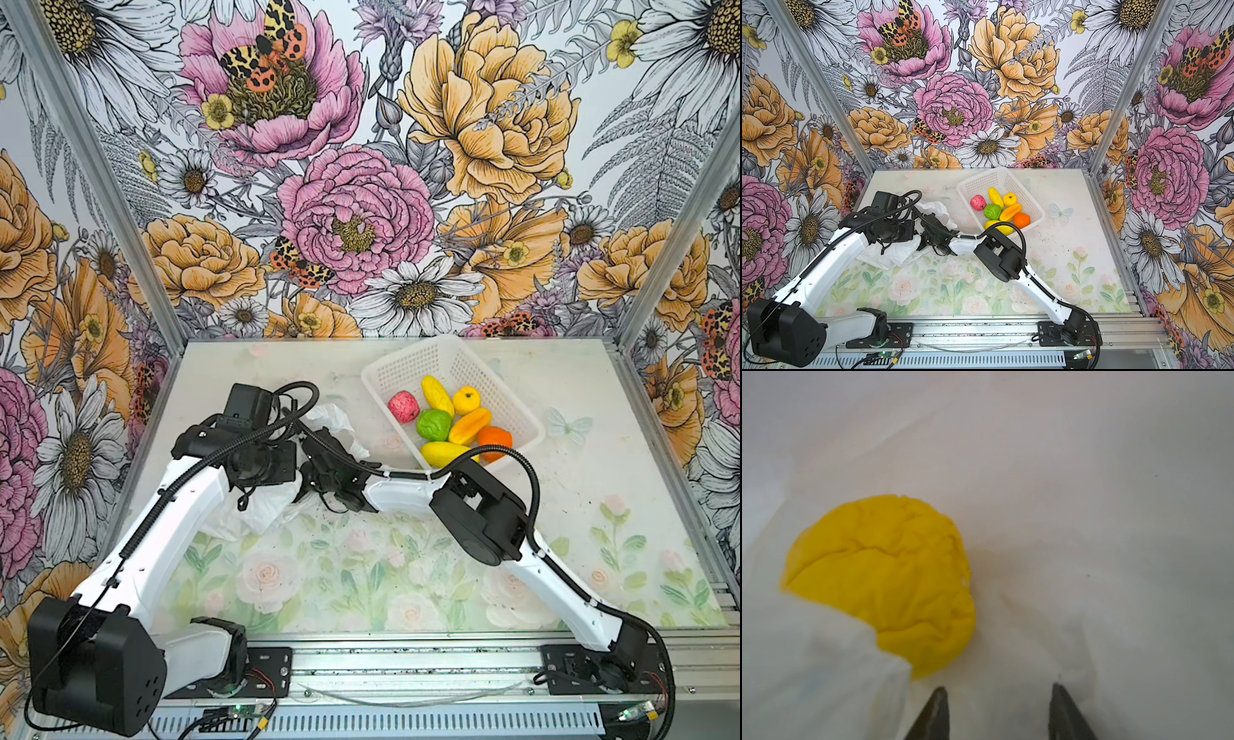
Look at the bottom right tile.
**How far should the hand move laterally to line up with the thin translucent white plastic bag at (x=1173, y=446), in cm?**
That's 8.4cm to the right.

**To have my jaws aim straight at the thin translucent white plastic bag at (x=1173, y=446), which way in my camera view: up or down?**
That's a move up.

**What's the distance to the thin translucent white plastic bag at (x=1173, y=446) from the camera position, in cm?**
Somewhere near 13.4cm.

